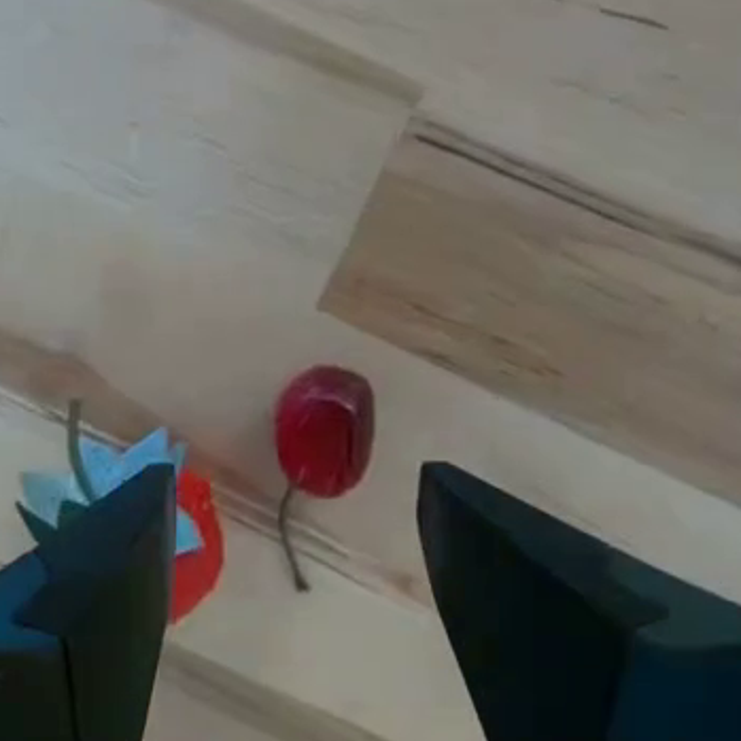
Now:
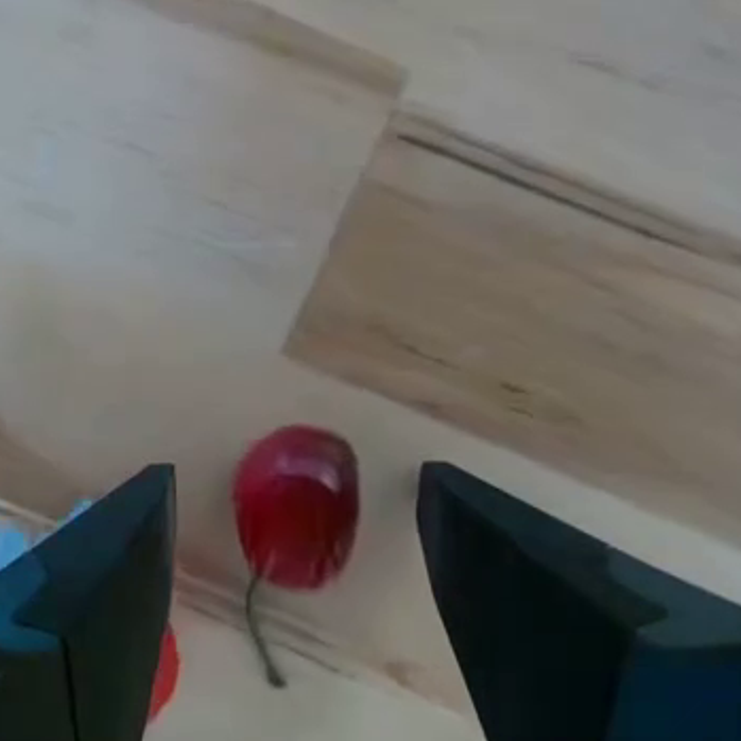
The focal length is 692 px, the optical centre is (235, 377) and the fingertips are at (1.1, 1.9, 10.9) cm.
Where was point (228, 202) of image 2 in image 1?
[276, 185]
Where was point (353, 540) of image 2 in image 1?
[369, 456]
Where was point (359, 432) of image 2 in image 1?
[377, 373]
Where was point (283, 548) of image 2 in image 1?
[311, 463]
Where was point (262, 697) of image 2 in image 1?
[288, 602]
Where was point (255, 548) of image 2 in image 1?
[289, 462]
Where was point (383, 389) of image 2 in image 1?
[398, 341]
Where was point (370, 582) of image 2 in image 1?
[381, 496]
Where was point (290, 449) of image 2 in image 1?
[320, 383]
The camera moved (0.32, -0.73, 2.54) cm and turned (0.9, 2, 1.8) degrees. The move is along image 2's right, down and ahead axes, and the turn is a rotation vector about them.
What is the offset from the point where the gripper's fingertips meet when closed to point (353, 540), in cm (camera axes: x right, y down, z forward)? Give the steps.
In image 1: (369, 456)
Lens distortion: small
With the camera's turn undone = (369, 456) rotated by (-0.9, -2, -1.8) degrees = (347, 463)
Shift in y = 463 - 540 = -77 px
Pixels from centre = 463 - 377 = 86 px
Depth = (focal length · move down - pixels from centre · move ahead) / shift = (692 · (-0.73) - 86 · 2.54) / (-77) = (-505.16 - 218.44) / (-77) = -723.6 / (-77) = 9.4 cm
Right of the camera = (x - centre x) · depth / focal length = (353 - 235) · 9.4 / 692 = 1.6 cm
Down from the camera = (y - centre y) · depth / focal length = (540 - 377) · 9.4 / 692 = 2.2 cm
From the fingertips = (right, down, depth) - fingertips = (1.6, 2.2, 9.4) - (1.1, 1.9, 10.9) = (0.5, 0.3, -1.5) cm
If I closed now, would that point be between the fingertips? yes
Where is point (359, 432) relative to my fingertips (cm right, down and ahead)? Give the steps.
In image 1: (377, 373)
Lens distortion: small
With the camera's turn undone = (377, 373) rotated by (-0.9, -2, -1.8) degrees = (352, 380)
Shift in y = 380 - 432 = -52 px
Pixels from centre = 380 - 377 = 3 px
Depth = (focal length · move down - pixels from centre · move ahead) / shift = (692 · (-0.73) - 3 · 2.54) / (-52) = (-505.16 - 7.62) / (-52) = -512.78 / (-52) = 9.9 cm
Right of the camera = (x - centre x) · depth / focal length = (359 - 235) · 9.9 / 692 = 1.8 cm
Down from the camera = (y - centre y) · depth / focal length = (432 - 377) · 9.9 / 692 = 0.8 cm
From the fingertips = (right, down, depth) - fingertips = (1.8, 0.8, 9.9) - (1.1, 1.9, 10.9) = (0.7, -1.1, -1.0) cm
If I closed now, would that point be between the fingertips? maybe
